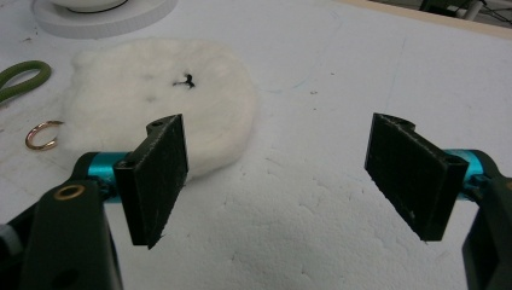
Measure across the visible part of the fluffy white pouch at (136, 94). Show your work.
Real size ≈ 13.8 cm
Opposite edges: (73, 80), (252, 122)
Size in the image = √((252 − 73)² + (122 − 80)²) = 184 px
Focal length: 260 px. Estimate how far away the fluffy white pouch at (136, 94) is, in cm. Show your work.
Depth = focal length × real size ÷ size in the image = 260 × 13.8 ÷ 184 = 19.5 cm
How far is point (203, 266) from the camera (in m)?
0.137
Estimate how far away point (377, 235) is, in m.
0.147
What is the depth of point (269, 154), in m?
0.184
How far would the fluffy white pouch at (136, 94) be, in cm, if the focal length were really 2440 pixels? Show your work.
Depth = focal length × real size ÷ size in the image = 2440 × 13.8 ÷ 184 = 183.0 cm
